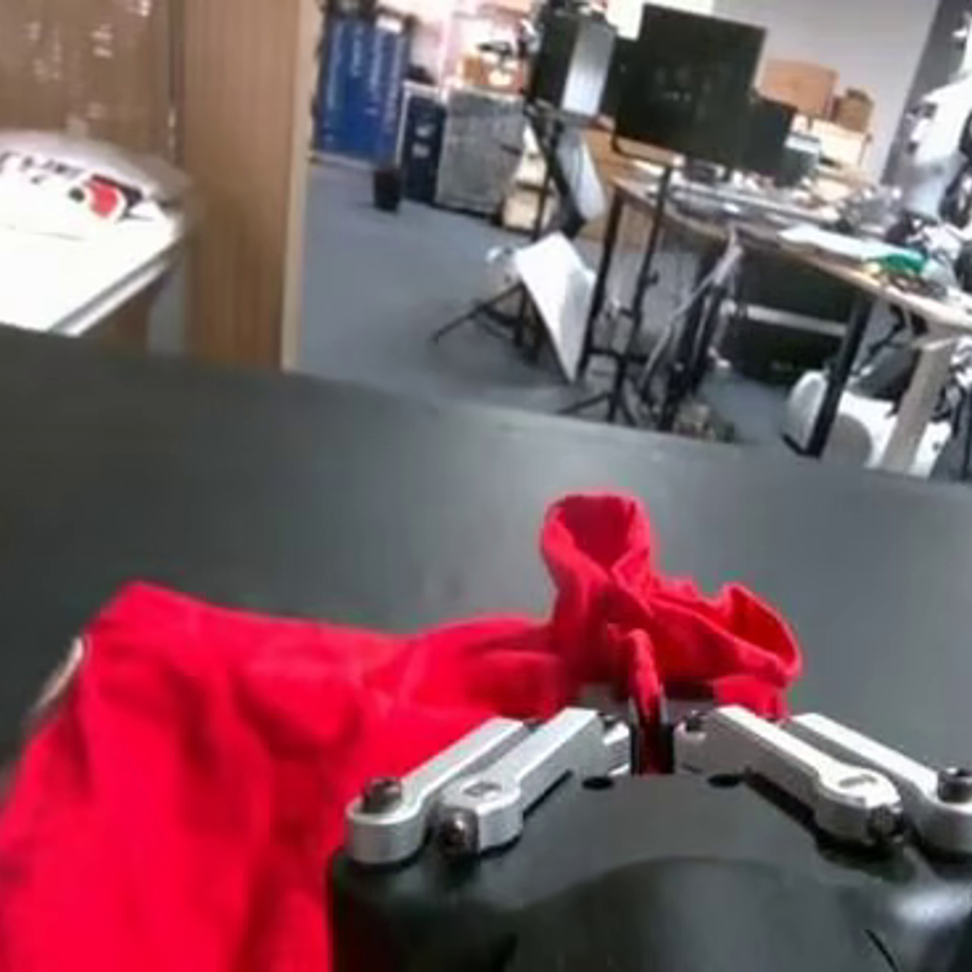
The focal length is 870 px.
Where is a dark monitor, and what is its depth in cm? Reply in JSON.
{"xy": [688, 88], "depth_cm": 213.5}
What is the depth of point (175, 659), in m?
0.29
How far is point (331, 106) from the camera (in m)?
6.72
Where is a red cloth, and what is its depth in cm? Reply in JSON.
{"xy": [233, 717], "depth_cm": 28.1}
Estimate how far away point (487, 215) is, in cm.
620.4
